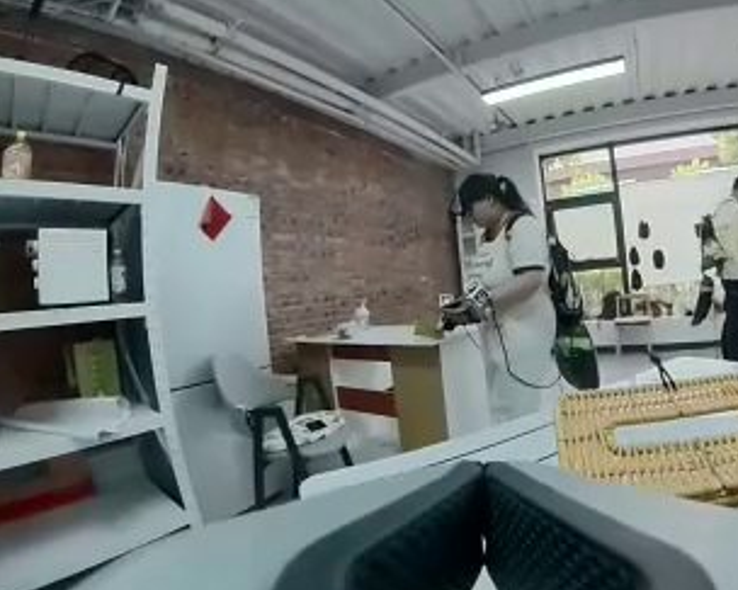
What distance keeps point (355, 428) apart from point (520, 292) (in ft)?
4.827

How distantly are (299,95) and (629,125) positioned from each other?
3657 mm

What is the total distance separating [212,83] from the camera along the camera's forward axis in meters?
2.307

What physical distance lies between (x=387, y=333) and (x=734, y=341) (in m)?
2.550

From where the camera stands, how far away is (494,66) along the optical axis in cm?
285.3

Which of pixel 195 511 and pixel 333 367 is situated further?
pixel 333 367

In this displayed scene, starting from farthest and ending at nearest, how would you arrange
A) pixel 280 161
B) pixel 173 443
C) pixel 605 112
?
pixel 605 112
pixel 280 161
pixel 173 443

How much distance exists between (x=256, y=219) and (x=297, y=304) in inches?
41.10

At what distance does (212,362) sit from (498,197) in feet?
4.586

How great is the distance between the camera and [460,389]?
6.140 ft

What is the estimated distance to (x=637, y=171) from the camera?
134.28 inches

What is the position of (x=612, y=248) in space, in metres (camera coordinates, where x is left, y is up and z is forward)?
(-2.884, 0.562, 3.703)

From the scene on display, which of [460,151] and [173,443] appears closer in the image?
[173,443]

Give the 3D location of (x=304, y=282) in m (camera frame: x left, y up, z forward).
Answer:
(0.492, 0.091, 2.887)

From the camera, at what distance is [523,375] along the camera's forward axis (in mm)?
1456

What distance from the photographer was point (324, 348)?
2390 millimetres

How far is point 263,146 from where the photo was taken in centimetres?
263.0

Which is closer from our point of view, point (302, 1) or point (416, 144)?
point (302, 1)

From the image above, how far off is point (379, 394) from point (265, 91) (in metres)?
2.318

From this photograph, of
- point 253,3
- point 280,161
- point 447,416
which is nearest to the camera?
point 447,416

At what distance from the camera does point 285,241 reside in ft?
9.072

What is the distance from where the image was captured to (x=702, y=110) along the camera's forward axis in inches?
103.02

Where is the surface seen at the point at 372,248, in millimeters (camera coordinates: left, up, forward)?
(-27, 433, 3485)
